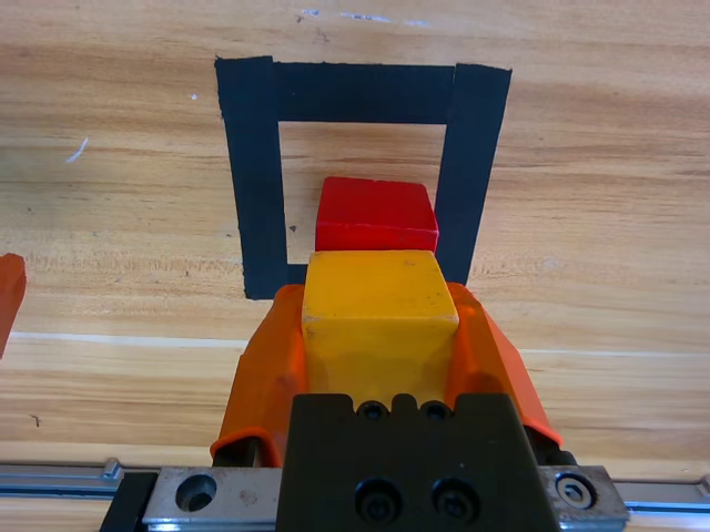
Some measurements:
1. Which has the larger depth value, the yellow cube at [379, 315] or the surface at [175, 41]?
the surface at [175, 41]
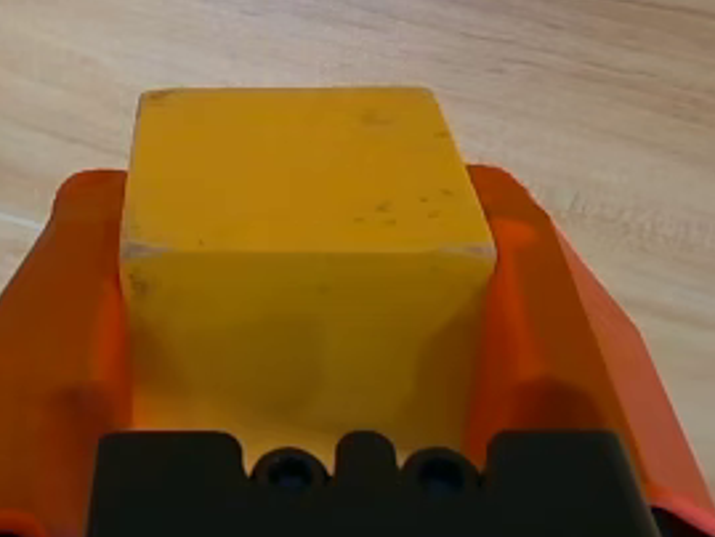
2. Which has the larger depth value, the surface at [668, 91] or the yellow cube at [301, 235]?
the surface at [668, 91]
